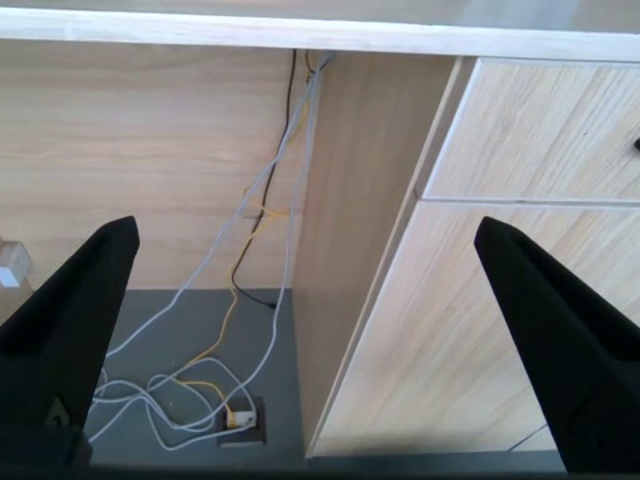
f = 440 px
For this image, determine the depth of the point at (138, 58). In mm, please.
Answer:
763
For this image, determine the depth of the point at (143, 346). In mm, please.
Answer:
1108
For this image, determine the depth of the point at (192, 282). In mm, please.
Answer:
1210
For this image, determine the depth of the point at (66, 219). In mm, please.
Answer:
1004
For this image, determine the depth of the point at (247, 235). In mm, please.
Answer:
1101
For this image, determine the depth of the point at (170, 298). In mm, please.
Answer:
1205
